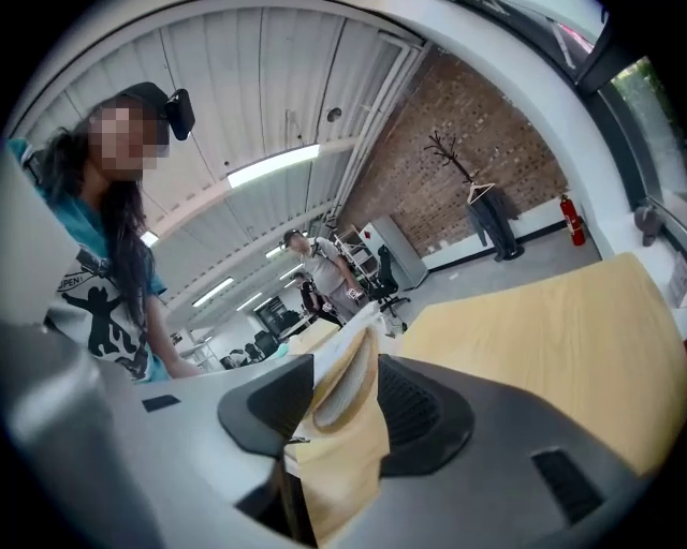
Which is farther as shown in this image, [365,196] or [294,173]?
[365,196]

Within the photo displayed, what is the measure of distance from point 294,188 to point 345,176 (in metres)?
0.98

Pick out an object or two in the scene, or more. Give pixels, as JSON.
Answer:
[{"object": "footwear", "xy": [344, 417]}]

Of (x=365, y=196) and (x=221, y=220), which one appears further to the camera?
(x=365, y=196)

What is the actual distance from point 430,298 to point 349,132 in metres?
2.98

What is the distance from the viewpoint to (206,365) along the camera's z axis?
341.1 cm

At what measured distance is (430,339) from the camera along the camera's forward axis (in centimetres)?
38.2

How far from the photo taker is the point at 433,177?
1967 millimetres

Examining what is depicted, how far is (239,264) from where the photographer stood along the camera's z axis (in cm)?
353.9

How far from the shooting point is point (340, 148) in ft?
7.42

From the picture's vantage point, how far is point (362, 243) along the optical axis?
412.8 cm

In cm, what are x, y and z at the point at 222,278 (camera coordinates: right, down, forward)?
(-299.9, 4.2, 341.8)

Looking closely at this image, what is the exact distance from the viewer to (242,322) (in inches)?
161.98

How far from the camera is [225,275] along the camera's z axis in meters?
3.41

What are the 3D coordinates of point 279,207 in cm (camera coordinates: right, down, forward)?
(-131.4, -138.2, 296.7)

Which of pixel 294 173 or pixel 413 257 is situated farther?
pixel 413 257

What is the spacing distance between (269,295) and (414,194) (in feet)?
14.38

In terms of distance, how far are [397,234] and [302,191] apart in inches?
81.91
